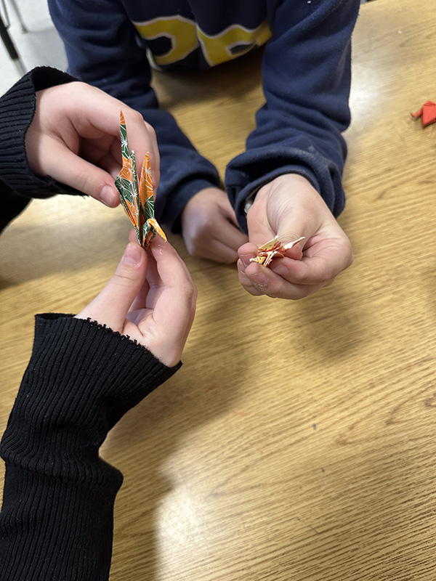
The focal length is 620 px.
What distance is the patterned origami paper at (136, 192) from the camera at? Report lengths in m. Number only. 0.395
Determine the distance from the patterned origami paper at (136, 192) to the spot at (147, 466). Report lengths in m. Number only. 0.198
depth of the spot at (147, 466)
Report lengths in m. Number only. 0.452
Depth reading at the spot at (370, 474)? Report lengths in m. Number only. 0.431
